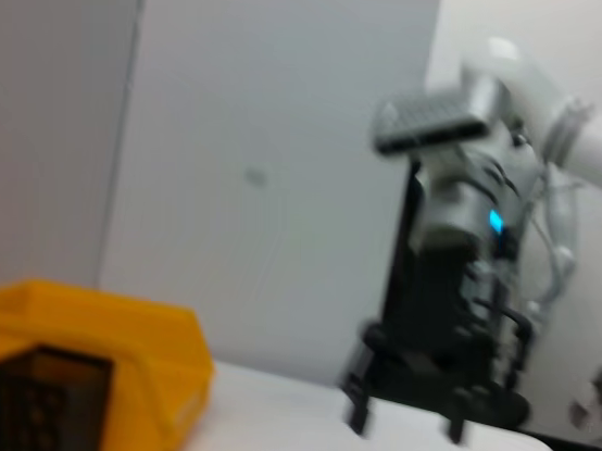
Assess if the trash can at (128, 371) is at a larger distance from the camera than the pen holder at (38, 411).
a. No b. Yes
b
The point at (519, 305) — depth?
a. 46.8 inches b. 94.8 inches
b
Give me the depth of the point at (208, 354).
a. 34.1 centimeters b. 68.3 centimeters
b
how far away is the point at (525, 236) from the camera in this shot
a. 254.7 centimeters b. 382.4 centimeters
a
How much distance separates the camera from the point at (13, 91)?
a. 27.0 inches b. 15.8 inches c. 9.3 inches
a
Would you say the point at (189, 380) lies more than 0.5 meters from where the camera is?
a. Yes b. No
a
